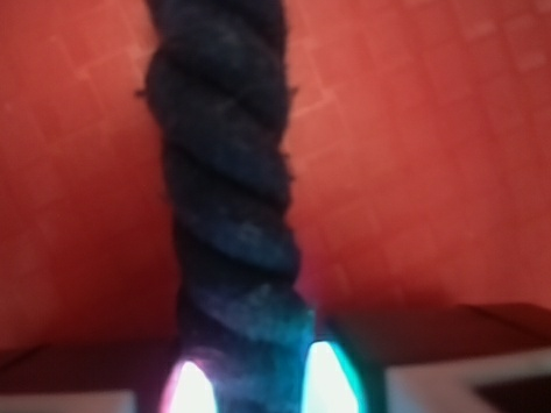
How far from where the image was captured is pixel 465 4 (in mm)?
58

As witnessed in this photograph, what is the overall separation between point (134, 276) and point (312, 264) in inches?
1.11

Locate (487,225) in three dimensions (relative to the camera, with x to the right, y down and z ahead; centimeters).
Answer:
(3.6, 0.3, 6.4)

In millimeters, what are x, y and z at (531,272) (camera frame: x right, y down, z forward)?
(46, 12, 68)

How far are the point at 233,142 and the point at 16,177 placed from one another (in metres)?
0.033

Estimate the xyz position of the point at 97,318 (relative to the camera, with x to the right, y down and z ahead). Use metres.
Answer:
(-0.028, 0.018, 0.059)

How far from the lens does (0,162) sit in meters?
0.053

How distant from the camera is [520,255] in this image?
67 millimetres

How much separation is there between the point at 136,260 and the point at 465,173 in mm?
54

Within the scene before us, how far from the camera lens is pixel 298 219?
0.060 meters

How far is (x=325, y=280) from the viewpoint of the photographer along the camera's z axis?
6.2cm

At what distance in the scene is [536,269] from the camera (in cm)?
6.8

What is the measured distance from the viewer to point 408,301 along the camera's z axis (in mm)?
65

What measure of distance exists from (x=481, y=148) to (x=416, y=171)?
0.47 inches

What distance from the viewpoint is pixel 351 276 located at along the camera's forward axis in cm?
6.3

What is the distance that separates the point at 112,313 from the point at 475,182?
0.062 m

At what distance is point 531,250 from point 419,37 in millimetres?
42

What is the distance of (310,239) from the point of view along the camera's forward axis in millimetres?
61
